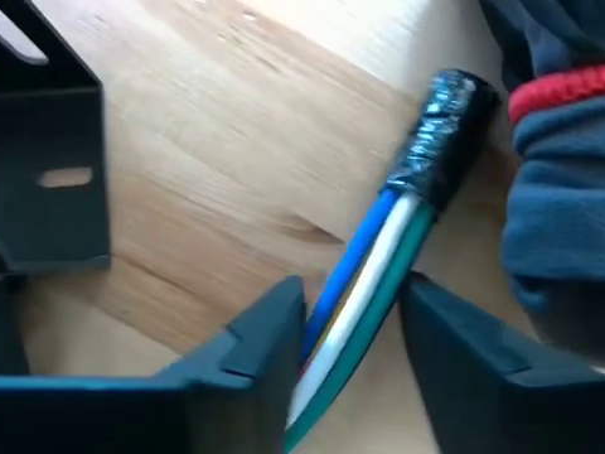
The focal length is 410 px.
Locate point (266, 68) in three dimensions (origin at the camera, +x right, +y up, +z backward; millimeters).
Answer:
(-8, 37, -95)

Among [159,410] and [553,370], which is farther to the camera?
[553,370]

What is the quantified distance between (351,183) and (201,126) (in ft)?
0.121

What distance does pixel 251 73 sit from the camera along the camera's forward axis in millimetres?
95

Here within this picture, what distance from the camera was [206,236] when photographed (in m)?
0.094

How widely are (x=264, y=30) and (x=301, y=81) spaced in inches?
0.58

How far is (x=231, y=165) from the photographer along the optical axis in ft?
0.307

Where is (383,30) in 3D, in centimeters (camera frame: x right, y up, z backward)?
(2.0, 4.8, -9.9)

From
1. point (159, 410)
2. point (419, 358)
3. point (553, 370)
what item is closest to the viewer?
point (159, 410)

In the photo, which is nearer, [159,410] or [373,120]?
[159,410]

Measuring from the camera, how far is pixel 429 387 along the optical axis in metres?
0.084

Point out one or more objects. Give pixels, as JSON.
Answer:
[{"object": "cables", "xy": [358, 284]}]

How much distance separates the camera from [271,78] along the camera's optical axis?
0.311ft

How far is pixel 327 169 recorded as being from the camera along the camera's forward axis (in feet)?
0.314

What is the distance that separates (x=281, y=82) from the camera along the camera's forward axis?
0.095 m

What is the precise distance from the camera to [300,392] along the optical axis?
0.089 metres

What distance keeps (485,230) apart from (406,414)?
1.95 inches
